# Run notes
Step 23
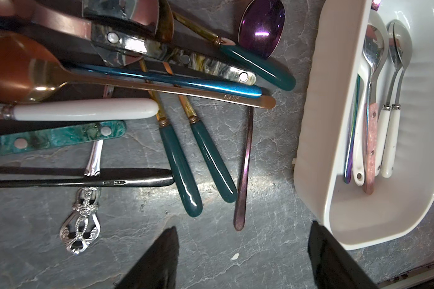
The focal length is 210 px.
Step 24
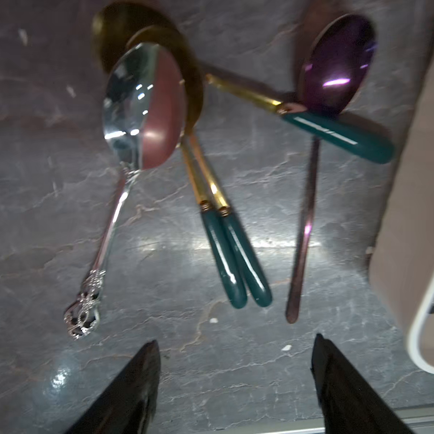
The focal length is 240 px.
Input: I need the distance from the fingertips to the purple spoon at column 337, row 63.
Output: 0.139 m.
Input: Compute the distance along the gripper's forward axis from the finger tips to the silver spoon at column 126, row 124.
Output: 0.063 m.
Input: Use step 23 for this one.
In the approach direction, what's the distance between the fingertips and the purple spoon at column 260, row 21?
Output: 0.116 m.
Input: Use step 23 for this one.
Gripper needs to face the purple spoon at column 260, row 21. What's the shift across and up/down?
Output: Right 0.012 m, up 0.076 m.
